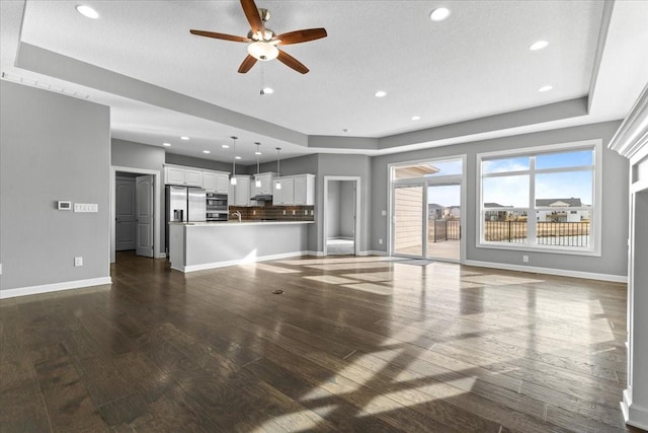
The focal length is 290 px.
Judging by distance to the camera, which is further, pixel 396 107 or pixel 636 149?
pixel 396 107

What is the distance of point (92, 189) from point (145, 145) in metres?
3.15

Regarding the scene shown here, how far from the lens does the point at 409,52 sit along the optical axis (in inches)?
136

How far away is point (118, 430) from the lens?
4.81 ft

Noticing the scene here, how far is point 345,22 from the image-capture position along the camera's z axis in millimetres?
2943

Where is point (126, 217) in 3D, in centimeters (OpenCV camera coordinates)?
(-581, 3, 852)

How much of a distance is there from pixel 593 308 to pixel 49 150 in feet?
23.8

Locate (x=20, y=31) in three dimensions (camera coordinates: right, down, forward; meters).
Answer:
(-2.87, -1.74, 2.74)

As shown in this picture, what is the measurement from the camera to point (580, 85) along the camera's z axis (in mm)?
4285

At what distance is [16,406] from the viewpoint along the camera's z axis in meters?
1.65

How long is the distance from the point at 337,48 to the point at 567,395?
372 cm

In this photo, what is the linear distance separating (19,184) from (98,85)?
1616 millimetres

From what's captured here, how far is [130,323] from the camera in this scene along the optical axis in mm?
2889

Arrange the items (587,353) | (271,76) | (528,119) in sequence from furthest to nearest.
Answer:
(528,119) > (271,76) > (587,353)

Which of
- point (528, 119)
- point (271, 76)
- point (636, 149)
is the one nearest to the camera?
point (636, 149)

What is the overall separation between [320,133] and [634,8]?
543 centimetres

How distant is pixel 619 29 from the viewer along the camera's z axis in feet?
8.50

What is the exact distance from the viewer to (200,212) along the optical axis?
8.26 metres

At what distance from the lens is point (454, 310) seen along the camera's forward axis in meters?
3.37

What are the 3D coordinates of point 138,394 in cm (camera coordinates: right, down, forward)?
(-113, 108, 176)

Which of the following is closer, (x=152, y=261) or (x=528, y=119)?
(x=528, y=119)

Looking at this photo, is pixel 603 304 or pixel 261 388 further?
pixel 603 304

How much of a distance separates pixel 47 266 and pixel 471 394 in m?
5.18
